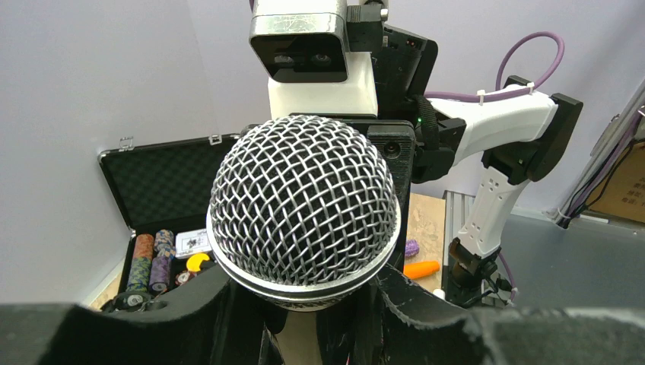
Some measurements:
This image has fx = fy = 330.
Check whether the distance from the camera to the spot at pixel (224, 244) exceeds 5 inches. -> Nope.
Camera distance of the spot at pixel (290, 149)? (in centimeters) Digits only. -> 8.6
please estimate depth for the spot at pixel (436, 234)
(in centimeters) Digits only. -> 84.1
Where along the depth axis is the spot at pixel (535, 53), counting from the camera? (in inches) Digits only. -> 26.7
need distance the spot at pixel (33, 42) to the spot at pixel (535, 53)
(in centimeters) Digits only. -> 92.8
